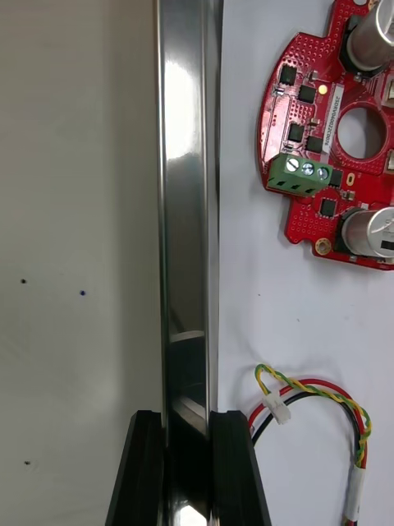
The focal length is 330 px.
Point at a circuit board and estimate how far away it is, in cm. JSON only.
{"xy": [287, 116], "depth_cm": 11.6}
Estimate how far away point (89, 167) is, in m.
0.11
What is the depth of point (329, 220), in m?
0.12
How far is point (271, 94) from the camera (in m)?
0.12
